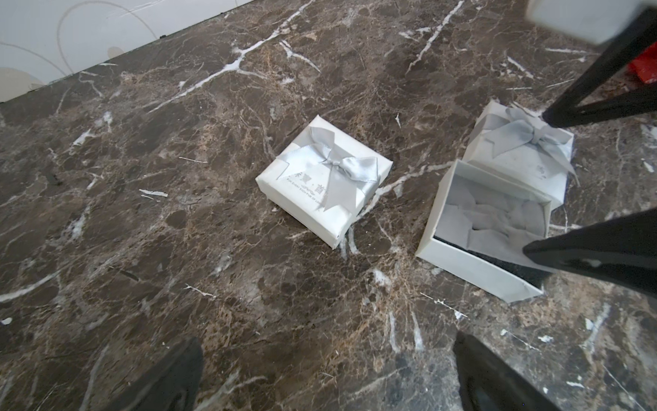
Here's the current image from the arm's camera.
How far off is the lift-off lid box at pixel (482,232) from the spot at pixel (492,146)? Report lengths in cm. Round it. 9 cm
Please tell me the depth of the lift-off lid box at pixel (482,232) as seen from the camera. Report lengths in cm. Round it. 17 cm
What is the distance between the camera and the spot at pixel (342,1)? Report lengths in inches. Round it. 14 in
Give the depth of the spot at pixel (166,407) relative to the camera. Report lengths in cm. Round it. 8 cm
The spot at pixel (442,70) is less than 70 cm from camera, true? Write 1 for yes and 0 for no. 1
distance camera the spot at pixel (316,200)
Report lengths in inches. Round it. 7 in
